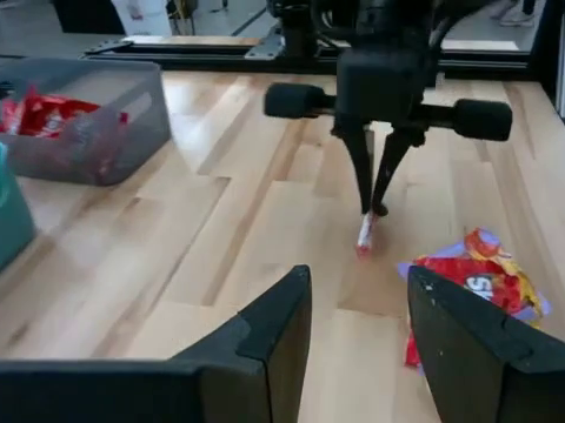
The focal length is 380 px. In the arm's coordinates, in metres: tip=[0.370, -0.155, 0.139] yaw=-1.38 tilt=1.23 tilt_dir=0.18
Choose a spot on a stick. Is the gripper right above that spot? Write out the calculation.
Stick: pixel (366, 236)
Spot straight below the gripper: below the image
Offset right in the image ≈ 0.024 m
Offset up in the image ≈ 0.158 m
Image right, in the arm's axes = (cos(yaw), sin(yaw)) = (cos(-1.38), sin(-1.38)) = (0.190, -0.982)
Image up, in the arm's axes = (-sin(yaw), cos(yaw)) = (0.982, 0.190)
Move = offset right * image right + offset up * image up = 0.024 * (0.190, -0.982) + 0.158 * (0.982, 0.190) = (0.160, 0.006) m
Target = tip + move = (0.370, -0.155) + (0.160, 0.006) = (0.530, -0.149) m
Length of the move = sqrt(0.160^2 + 0.006^2) = 0.160 m
Lined up (within 0.02 m)? 0.160 >= 0.02, so no
